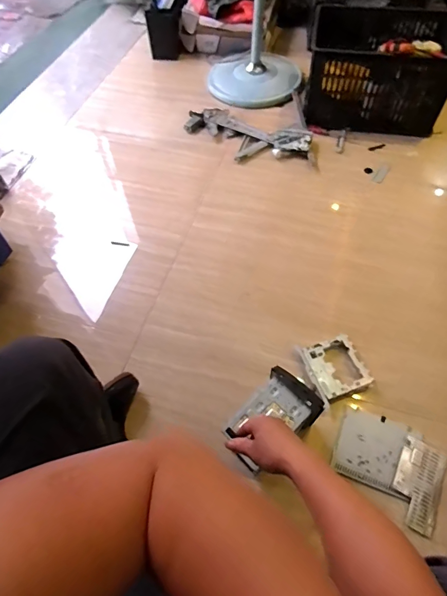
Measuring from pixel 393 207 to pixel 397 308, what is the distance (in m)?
0.415

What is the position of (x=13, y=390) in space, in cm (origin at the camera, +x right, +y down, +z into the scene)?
(-27.3, 12.0, 51.6)

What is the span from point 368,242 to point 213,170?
23.79 inches

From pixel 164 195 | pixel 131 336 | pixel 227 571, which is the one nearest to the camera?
pixel 227 571

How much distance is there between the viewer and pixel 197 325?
1.101 meters

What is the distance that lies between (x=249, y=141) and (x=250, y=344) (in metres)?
0.848

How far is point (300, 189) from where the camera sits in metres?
1.415

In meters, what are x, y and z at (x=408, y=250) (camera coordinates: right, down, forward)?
(0.580, -0.148, 1.249)

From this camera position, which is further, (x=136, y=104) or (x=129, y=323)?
(x=136, y=104)

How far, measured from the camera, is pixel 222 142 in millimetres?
1531

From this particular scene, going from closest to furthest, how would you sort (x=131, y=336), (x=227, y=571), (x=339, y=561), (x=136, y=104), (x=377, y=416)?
(x=227, y=571), (x=339, y=561), (x=377, y=416), (x=131, y=336), (x=136, y=104)

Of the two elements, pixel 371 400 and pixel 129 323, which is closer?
pixel 371 400

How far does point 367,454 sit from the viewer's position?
2.983ft

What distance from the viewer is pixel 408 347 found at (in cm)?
102.9

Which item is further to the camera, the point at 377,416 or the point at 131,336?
the point at 131,336

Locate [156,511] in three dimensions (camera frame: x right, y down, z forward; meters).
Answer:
(-0.040, 0.130, 0.242)

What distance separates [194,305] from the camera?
1.136m

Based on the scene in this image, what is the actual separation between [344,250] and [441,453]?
64.0 centimetres

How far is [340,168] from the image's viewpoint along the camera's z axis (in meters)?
1.441

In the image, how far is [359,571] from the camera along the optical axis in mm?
392

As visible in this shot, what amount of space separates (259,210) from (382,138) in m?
0.580

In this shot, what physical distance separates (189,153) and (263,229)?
434 millimetres

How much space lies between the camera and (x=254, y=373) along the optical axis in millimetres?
1025
